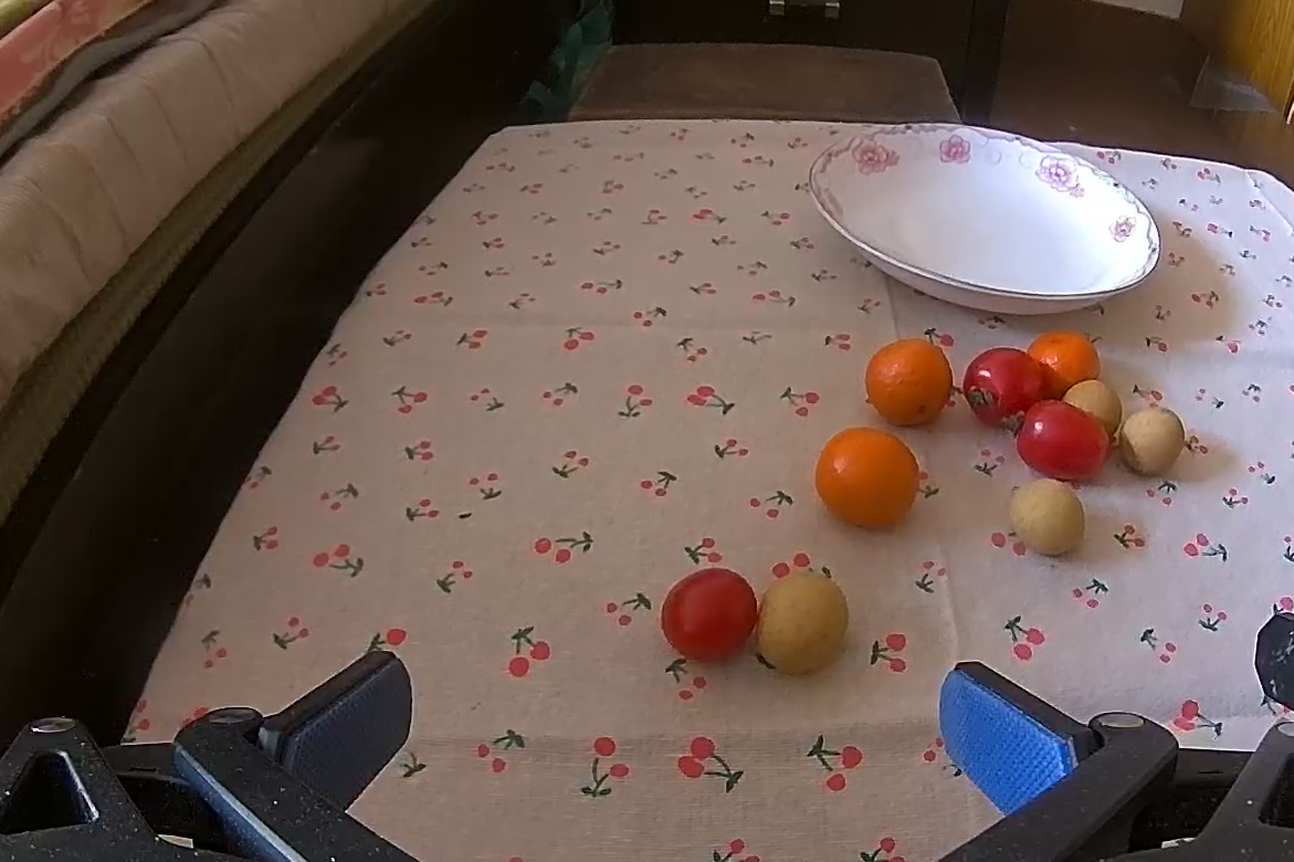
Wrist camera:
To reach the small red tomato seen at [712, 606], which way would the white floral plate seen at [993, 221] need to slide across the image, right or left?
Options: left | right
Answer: left
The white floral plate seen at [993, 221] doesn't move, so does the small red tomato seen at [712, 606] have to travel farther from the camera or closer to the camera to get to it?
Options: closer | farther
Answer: farther
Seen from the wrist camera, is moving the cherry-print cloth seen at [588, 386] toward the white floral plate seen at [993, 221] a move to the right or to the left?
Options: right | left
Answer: right
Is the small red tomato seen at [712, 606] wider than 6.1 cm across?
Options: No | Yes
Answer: No
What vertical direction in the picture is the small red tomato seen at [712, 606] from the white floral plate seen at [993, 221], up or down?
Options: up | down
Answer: down
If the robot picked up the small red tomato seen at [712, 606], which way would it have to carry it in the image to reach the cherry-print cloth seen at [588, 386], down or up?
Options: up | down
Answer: up
